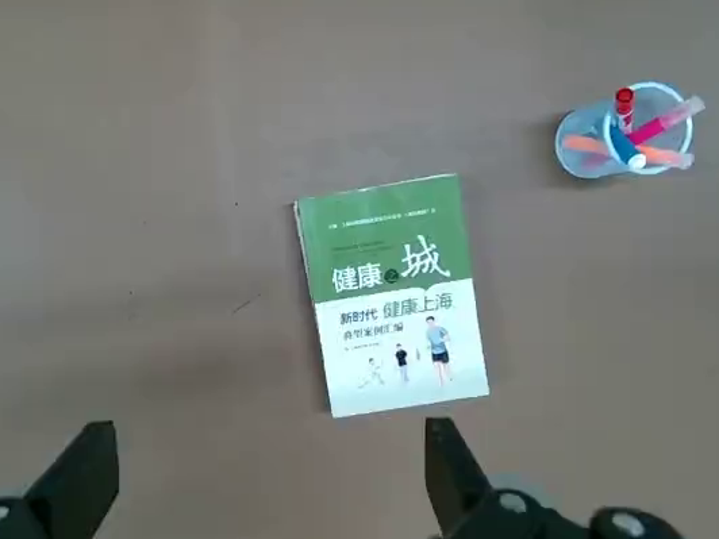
From the fingertips, the distance to the book near 385,249 comes to 41.5 centimetres.
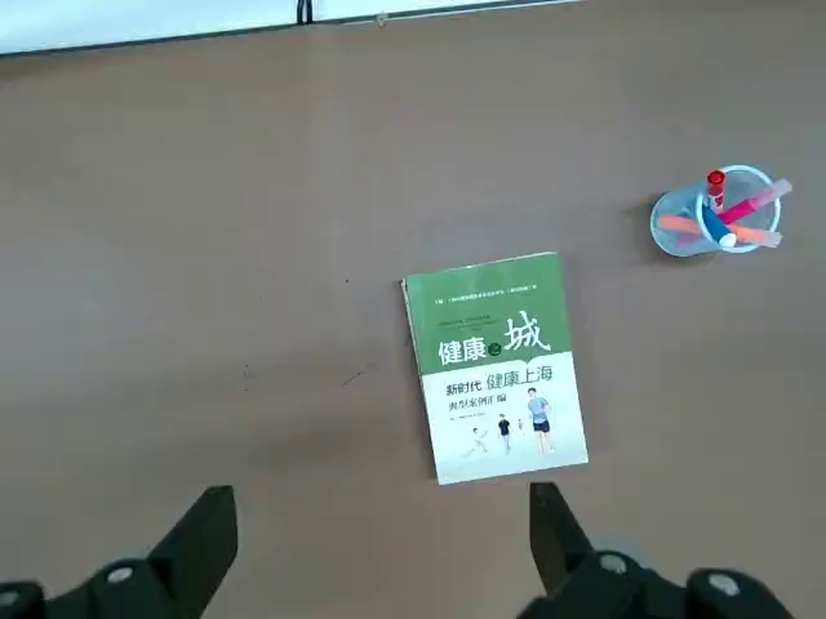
From the fingertips, the distance to the book near 488,323 comes to 41.5 centimetres.
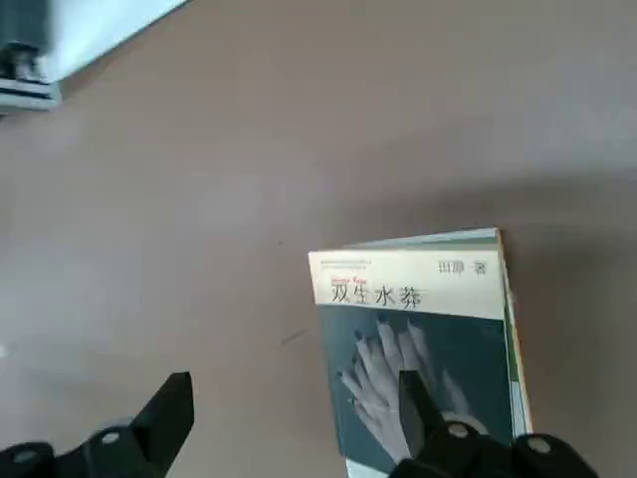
From the fingertips, the distance to the book near 423,303 comes to 17.0 centimetres.
